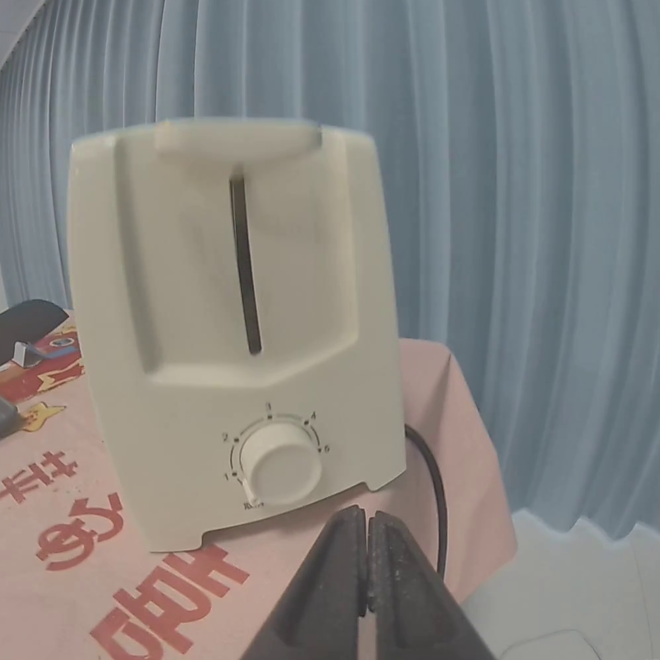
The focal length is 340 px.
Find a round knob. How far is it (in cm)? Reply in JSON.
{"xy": [283, 463], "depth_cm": 11.7}
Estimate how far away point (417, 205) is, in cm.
83.7
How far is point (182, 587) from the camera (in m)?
0.105
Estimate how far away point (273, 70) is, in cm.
81.8
